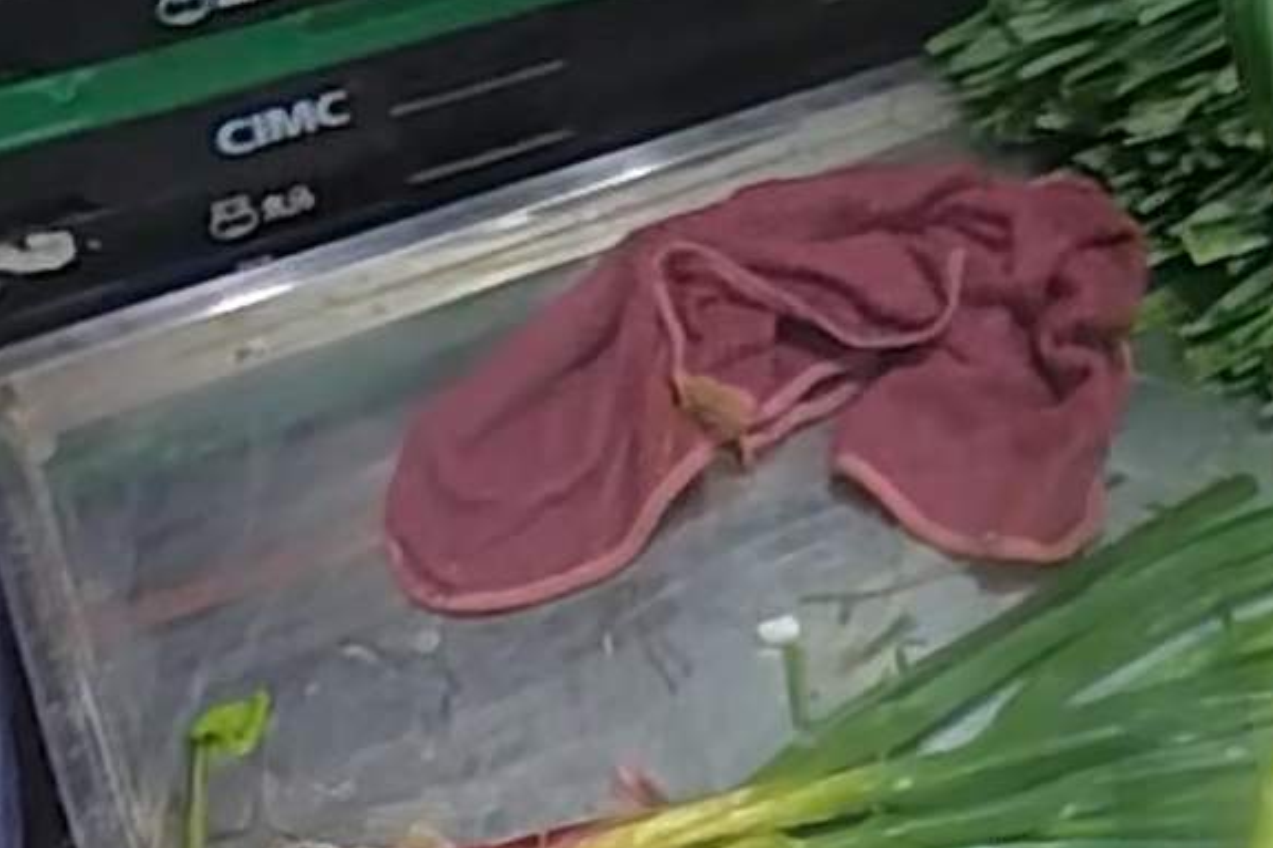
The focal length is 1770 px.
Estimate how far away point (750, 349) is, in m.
0.70
